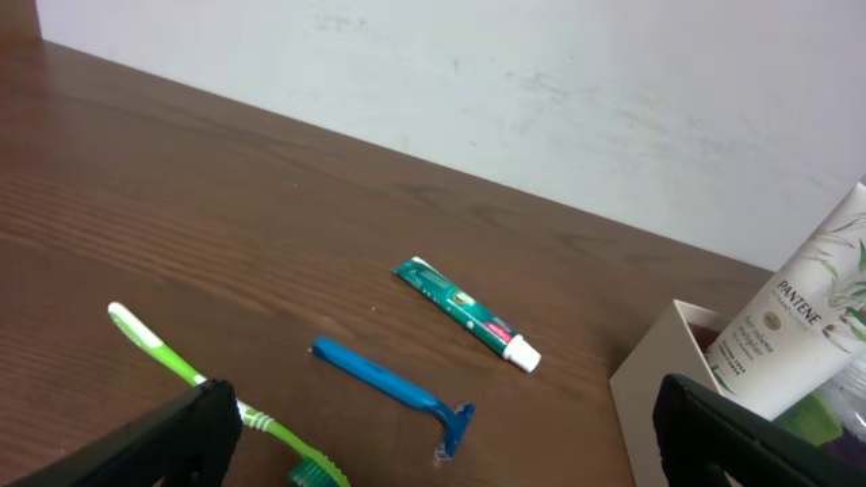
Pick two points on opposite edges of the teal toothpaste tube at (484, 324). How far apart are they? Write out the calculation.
Physical size ≈ 14.0 cm
Opposite edges: (405, 263), (536, 365)
Size in pixels = √((536 − 405)² + (365 − 263)²) = 166 px
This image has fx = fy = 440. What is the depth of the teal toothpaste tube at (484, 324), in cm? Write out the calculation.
Distance = focal length × physical size / size in pixels = 440 × 14.0 / 166 = 37.1 cm
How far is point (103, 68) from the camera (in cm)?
55.4
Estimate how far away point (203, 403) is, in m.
0.08
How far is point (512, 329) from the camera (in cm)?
33.8
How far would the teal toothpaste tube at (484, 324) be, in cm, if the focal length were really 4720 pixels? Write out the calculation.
Distance = focal length × physical size / size in pixels = 4720 × 14.0 / 166 = 398.1 cm
